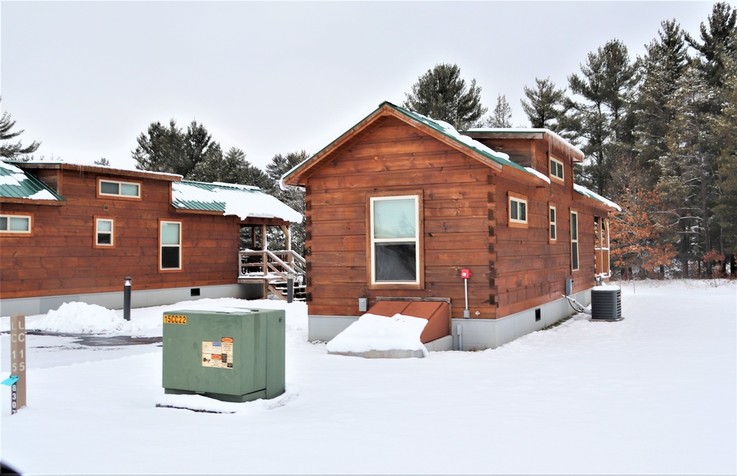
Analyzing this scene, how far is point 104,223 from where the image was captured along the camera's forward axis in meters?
20.0

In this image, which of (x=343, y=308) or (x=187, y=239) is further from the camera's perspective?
(x=187, y=239)

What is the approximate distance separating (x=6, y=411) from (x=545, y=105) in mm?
39470

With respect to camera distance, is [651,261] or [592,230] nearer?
[592,230]

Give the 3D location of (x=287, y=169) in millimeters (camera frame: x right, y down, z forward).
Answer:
(-6148, -5249, 50188)

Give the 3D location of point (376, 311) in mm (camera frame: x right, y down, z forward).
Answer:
(154, 1337, 12008)

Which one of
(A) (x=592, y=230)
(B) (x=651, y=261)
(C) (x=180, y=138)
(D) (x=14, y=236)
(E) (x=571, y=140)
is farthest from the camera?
(C) (x=180, y=138)

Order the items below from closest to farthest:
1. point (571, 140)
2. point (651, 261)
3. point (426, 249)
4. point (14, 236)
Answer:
point (426, 249), point (14, 236), point (651, 261), point (571, 140)

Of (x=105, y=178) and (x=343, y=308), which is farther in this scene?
(x=105, y=178)

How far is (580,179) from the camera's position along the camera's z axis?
41.4 metres

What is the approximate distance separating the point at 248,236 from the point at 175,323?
36.4 meters

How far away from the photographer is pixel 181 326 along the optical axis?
7.66 meters

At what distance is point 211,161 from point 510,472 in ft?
136

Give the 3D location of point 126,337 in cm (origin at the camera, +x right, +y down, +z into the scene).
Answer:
(-532, 218, 1448)

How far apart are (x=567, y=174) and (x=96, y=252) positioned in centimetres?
1397

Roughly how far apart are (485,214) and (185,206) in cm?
1325

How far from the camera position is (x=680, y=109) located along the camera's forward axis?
34.9 m

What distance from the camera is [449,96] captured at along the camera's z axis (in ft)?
134

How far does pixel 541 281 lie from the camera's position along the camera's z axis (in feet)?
50.9

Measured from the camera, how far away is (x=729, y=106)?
31844 mm

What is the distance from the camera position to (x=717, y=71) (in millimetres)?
37000

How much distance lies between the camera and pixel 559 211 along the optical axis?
17672 millimetres

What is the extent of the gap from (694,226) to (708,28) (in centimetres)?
1149
